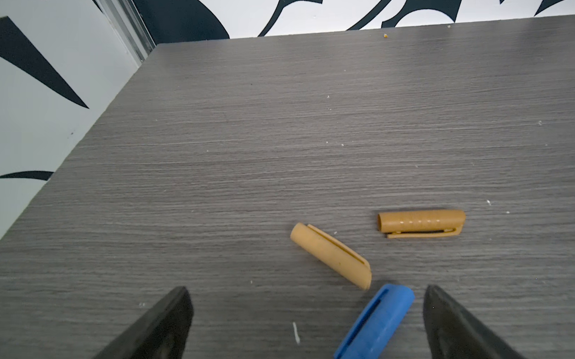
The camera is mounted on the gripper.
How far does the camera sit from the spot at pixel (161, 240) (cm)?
19.6cm.

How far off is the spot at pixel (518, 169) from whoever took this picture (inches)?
7.2in.

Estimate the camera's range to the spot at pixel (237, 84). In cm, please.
31.5cm.

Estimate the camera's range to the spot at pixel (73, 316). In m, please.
0.173m.

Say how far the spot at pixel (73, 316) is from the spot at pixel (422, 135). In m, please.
0.300m.

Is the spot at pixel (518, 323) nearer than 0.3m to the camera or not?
Yes.

